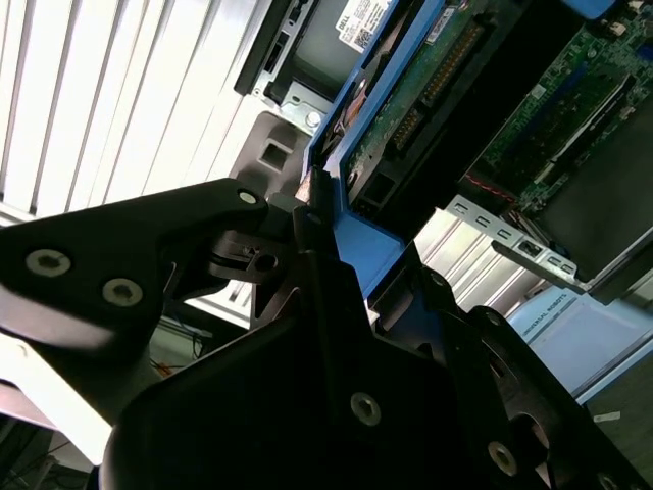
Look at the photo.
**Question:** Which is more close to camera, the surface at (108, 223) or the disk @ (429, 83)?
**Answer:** That would be the surface at (108, 223).

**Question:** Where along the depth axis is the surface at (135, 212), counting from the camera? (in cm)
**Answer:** It's roughly 8.5 cm from the lens.

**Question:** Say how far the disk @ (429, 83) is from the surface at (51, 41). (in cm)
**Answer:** ~45.5 cm

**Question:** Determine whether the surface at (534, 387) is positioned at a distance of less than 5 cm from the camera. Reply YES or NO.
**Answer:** NO.

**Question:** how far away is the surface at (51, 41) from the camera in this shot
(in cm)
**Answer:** 41.0 cm.

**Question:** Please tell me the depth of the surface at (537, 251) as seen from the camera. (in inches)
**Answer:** Somewhere near 12.8 in.

